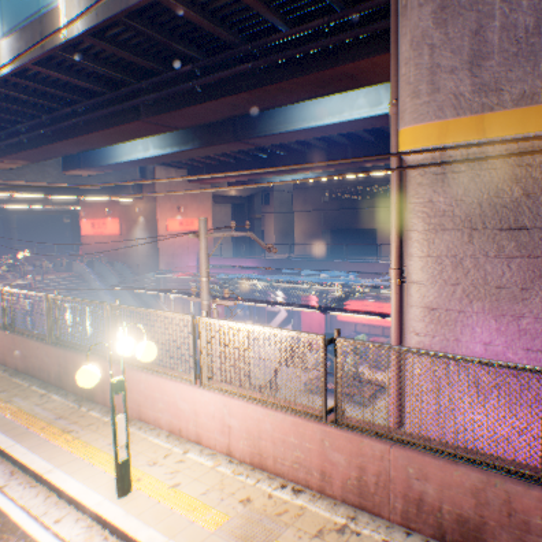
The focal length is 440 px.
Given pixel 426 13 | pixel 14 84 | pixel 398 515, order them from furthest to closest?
1. pixel 14 84
2. pixel 426 13
3. pixel 398 515

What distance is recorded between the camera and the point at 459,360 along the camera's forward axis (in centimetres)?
466

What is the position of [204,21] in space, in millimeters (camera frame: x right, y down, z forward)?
(-1782, -6725, 11791)

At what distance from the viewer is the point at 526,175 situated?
18.3 feet

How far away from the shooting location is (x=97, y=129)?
60.8 ft

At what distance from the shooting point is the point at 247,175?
35.3 m

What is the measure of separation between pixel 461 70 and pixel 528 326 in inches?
139

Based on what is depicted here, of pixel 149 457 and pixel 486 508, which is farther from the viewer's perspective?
pixel 149 457

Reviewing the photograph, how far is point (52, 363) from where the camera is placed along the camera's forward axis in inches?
412

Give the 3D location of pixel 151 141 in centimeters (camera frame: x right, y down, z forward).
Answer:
(-677, -733, 2488)

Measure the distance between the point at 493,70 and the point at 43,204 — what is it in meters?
47.5

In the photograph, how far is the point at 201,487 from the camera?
627 cm

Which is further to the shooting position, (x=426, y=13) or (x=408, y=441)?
(x=426, y=13)

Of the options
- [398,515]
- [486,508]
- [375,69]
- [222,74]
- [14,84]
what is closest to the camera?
[486,508]

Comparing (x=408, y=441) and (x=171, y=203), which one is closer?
(x=408, y=441)

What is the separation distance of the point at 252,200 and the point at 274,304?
104 ft

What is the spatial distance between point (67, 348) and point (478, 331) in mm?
8335

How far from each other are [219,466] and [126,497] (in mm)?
1411

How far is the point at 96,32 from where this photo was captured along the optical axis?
42.8ft

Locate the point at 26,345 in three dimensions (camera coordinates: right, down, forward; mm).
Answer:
(-6214, 1897, 11236)

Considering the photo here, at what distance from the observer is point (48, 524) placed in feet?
19.3

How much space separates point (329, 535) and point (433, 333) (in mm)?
3090

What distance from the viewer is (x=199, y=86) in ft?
47.1
